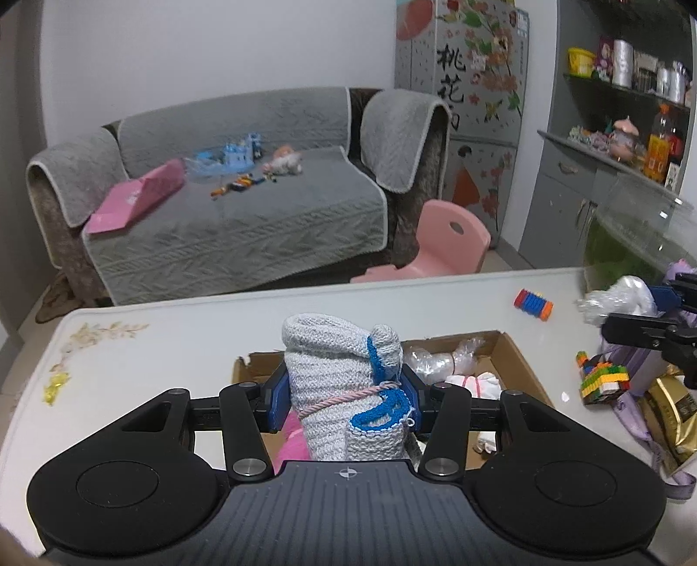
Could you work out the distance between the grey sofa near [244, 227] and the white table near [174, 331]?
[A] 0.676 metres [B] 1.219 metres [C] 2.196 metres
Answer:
A
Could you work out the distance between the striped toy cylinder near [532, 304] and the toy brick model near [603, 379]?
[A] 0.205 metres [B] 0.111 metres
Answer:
A
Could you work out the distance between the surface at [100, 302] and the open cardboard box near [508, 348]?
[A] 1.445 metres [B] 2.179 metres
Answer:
A
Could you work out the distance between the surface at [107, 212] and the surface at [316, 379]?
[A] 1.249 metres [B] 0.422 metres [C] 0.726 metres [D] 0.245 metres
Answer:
A
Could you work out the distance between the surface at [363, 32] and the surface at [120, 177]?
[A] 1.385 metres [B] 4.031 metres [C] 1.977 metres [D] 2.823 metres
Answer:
A
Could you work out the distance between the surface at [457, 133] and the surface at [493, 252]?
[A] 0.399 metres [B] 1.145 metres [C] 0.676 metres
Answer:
C
